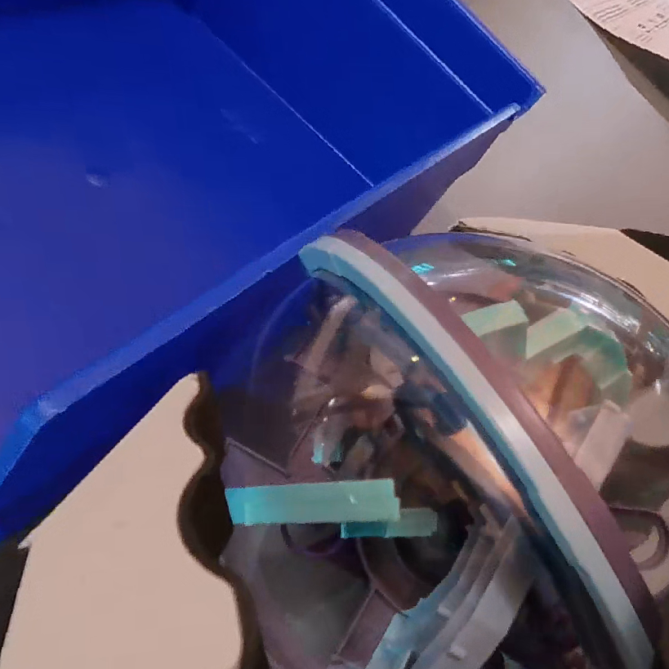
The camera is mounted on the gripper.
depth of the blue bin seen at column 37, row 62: 33.9 centimeters.
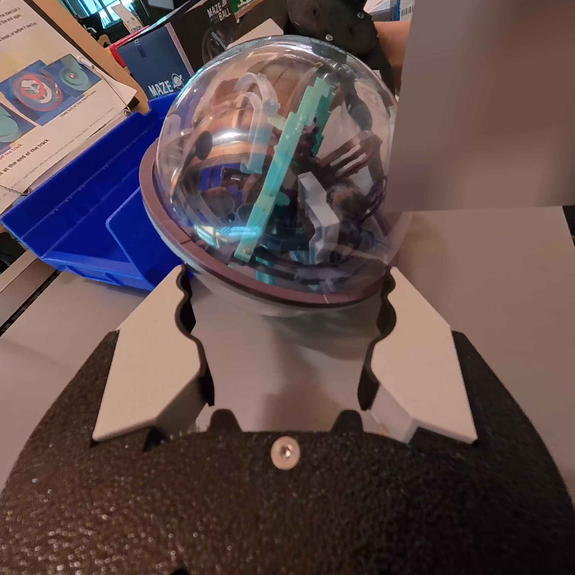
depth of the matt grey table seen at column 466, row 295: 17.2 centimeters.
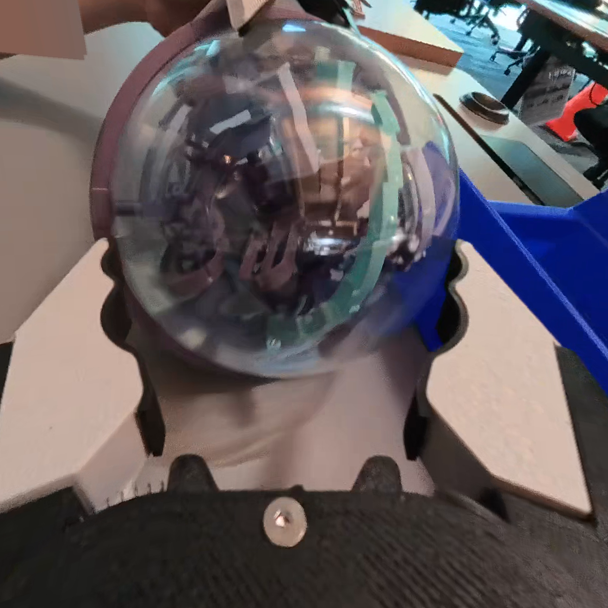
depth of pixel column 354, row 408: 22.2 centimeters.
